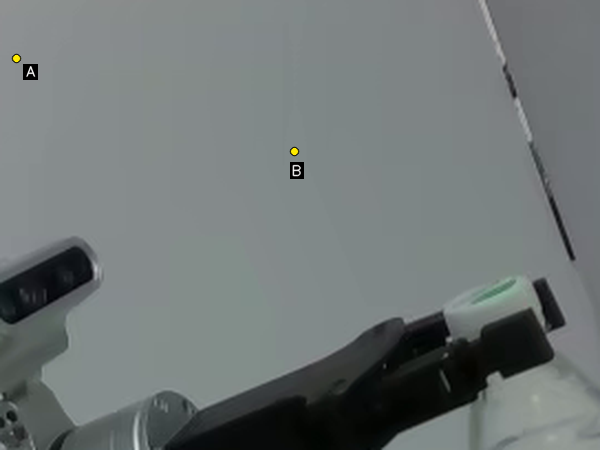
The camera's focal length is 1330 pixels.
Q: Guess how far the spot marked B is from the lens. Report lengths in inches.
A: roughly 36.7 inches
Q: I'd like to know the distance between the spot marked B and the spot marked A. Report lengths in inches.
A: roughly 7.8 inches
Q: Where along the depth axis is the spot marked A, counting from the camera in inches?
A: roughly 34.4 inches
